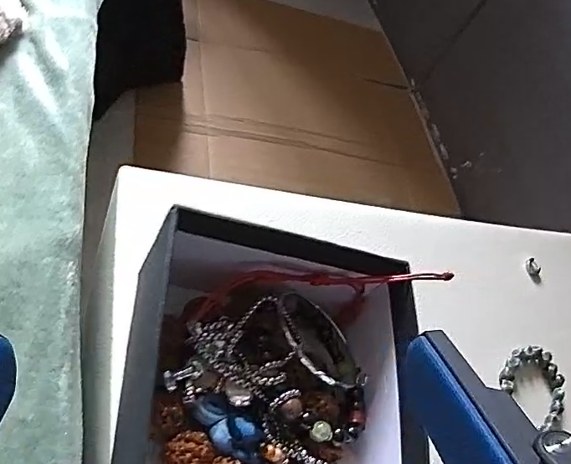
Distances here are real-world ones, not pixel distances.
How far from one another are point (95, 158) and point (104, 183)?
0.051 metres

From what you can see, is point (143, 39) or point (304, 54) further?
point (304, 54)

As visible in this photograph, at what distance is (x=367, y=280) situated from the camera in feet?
0.711

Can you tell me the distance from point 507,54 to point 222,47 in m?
0.615

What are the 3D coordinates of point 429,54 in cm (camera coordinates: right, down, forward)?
(37.1, -43.0, 120.0)

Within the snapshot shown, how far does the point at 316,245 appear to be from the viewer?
0.200m

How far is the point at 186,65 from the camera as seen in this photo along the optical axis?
3.191 ft

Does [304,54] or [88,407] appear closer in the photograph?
[88,407]

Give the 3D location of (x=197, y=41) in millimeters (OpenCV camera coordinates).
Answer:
(-181, -403, 1028)

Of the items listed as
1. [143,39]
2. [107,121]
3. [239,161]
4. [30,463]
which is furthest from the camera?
[239,161]

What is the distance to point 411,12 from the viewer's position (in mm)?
1269

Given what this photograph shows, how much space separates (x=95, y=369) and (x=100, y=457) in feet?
0.134

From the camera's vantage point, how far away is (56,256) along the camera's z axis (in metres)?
0.215

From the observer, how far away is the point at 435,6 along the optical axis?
117.7 centimetres

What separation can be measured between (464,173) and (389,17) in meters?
0.555

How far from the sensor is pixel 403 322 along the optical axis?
20.6 cm

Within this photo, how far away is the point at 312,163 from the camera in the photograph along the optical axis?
3.186 ft

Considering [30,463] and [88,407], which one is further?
[88,407]

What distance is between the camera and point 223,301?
20.5cm

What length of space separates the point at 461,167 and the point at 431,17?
40.7cm

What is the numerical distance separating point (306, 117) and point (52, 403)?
2.994 ft

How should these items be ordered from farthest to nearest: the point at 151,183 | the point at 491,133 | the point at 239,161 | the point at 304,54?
1. the point at 304,54
2. the point at 491,133
3. the point at 239,161
4. the point at 151,183

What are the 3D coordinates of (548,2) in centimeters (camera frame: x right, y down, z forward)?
(54.4, -43.6, 86.0)
